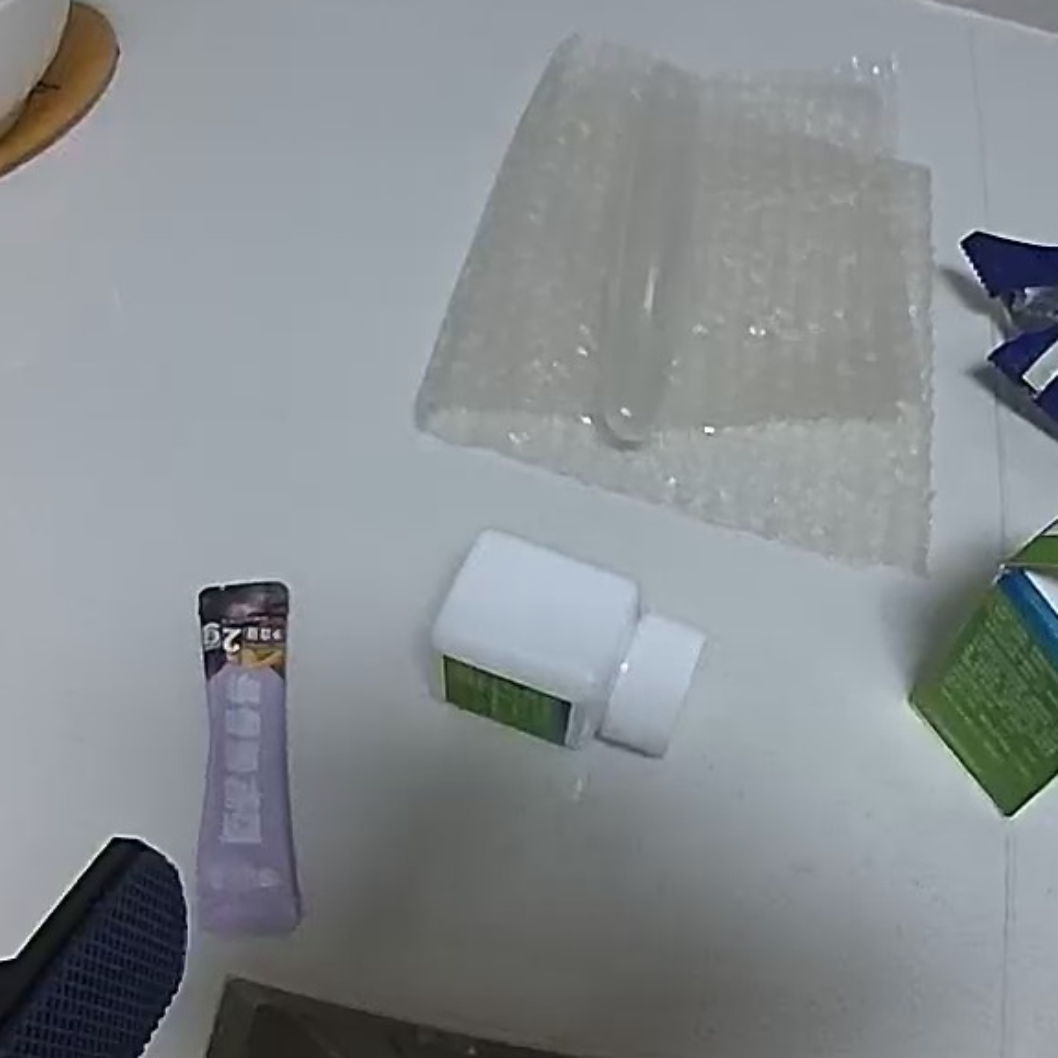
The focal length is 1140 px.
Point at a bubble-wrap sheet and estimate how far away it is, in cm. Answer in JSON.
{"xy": [792, 427], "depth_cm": 37.9}
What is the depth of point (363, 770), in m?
0.300
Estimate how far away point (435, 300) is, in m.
0.399
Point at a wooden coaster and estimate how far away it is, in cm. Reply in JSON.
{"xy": [76, 78], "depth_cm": 46.2}
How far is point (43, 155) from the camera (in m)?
0.437
